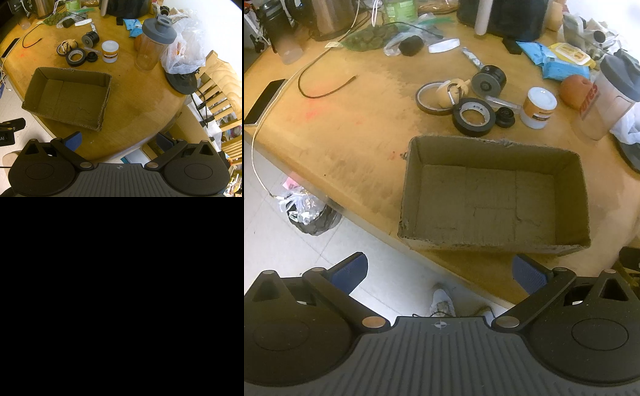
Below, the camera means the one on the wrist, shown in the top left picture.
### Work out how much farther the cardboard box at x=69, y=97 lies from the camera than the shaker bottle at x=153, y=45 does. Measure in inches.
I'd say 2.5 inches.

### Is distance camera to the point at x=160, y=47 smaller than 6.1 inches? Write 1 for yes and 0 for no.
0

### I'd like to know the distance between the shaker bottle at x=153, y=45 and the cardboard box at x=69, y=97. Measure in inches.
Roughly 10.8 inches.

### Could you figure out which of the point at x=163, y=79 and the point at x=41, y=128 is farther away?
Probably the point at x=41, y=128.

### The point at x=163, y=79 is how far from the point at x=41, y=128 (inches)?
Estimated: 45.9 inches.

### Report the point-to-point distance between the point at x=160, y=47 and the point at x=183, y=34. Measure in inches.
Around 8.3 inches.

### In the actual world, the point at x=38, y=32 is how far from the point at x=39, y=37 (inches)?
Roughly 3.1 inches in a straight line.

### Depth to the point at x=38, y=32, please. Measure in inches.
About 16.1 inches from the camera.

